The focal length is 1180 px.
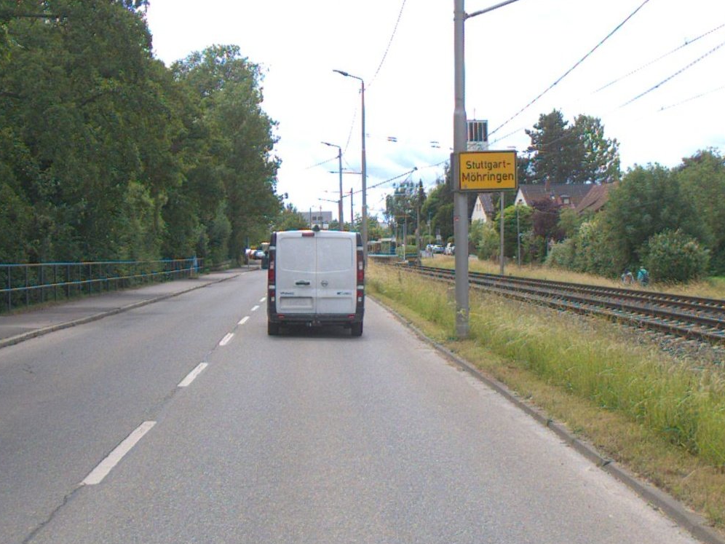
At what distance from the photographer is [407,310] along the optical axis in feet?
99.1

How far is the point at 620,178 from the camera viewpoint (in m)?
75.5

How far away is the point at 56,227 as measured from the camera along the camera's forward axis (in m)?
38.0

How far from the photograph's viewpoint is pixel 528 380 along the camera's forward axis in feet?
44.4

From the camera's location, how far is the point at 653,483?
7871mm

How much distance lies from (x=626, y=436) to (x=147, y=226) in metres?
48.2

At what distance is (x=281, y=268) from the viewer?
21319mm

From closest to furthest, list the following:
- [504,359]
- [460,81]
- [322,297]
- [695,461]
[695,461] → [504,359] → [460,81] → [322,297]

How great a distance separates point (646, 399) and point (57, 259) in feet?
105

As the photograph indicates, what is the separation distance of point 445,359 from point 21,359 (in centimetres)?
646

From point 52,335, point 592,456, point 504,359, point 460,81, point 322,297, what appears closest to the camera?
point 592,456

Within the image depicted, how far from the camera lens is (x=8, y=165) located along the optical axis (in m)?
38.4

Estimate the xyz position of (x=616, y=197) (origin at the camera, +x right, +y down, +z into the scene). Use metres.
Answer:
(15.98, -4.46, 74.25)

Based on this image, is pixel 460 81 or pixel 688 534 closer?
pixel 688 534

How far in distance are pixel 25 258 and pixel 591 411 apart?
1001 inches

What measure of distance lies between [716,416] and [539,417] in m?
2.87

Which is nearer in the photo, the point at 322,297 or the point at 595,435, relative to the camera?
the point at 595,435

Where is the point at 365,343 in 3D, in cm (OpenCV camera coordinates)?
(5, 118, 2054)

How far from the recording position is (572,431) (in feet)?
33.3

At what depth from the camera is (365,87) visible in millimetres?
52150

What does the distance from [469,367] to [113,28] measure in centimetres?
1987

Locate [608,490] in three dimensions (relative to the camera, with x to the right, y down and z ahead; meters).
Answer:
(1.62, 1.37, 7.79)

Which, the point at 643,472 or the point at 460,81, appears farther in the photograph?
the point at 460,81
